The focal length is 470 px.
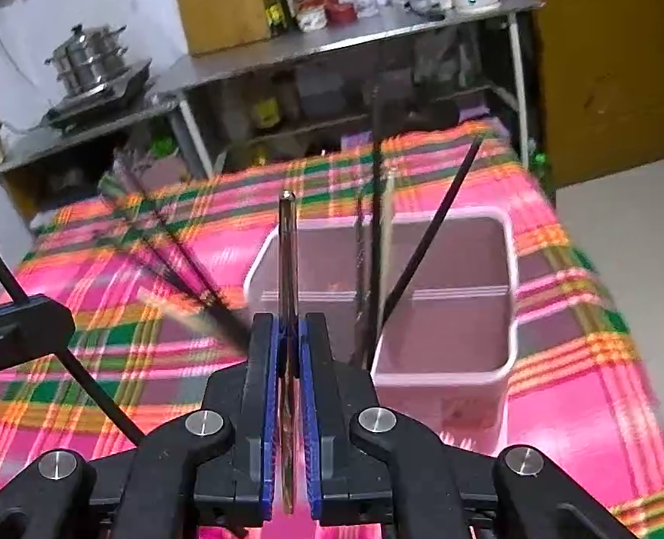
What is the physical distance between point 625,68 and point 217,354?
1.669 m

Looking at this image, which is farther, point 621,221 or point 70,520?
point 621,221

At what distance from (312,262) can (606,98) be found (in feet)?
5.217

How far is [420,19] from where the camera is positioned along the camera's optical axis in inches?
47.50

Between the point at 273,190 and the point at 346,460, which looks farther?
the point at 273,190

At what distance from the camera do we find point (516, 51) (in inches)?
47.70

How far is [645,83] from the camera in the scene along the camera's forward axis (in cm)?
138.0

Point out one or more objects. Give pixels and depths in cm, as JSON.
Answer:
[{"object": "thin metallic chopstick", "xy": [286, 248], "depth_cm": 12.0}, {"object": "steel shelf", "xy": [339, 38], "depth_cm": 123.0}, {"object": "steamer pot", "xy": [91, 58], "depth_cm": 125.8}]

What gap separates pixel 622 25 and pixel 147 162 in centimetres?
166.1

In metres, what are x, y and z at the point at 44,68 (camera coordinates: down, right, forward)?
(-0.781, -1.141, 1.508)

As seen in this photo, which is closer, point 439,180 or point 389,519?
point 389,519

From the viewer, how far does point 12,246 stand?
4.550ft

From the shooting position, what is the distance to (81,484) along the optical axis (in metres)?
0.064

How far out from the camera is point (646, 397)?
27.5 cm

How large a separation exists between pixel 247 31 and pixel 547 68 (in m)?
1.031

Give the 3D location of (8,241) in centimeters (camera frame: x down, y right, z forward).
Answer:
(-6.6, -111.6, 137.1)

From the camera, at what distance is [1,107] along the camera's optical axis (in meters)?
1.320

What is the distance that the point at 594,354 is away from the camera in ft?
1.022
